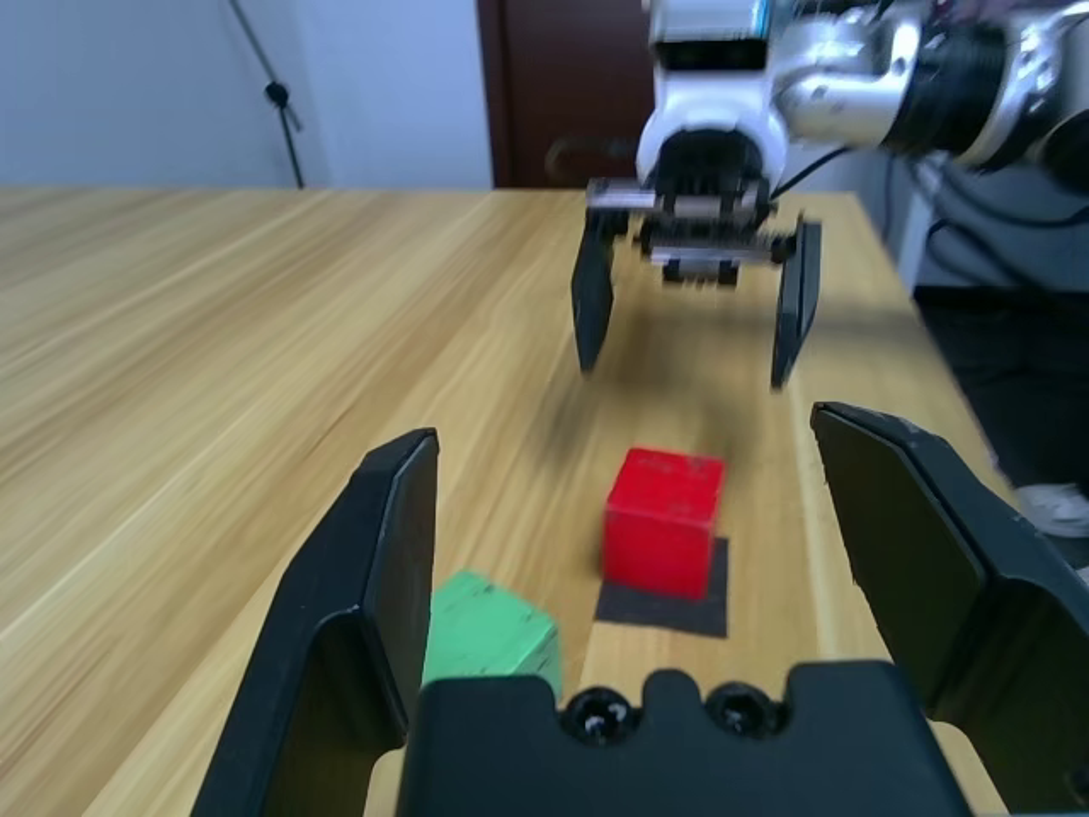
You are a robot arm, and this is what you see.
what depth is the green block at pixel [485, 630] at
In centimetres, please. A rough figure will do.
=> 20 cm
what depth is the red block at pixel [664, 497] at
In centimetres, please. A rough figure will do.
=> 25 cm
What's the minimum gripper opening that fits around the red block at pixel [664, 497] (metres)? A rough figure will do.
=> 0.04 m
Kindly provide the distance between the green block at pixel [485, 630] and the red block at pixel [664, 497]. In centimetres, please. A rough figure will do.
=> 9 cm
